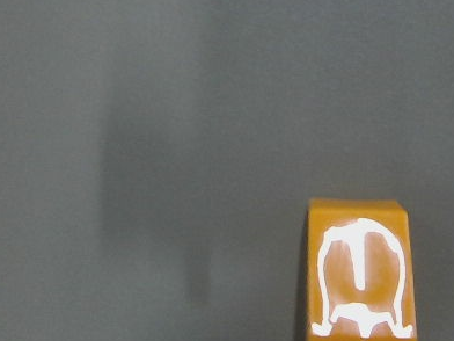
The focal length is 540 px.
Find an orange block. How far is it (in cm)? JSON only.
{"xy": [361, 334], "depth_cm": 14.9}
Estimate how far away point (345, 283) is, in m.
0.16
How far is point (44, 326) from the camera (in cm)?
18.6
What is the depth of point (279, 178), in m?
0.19
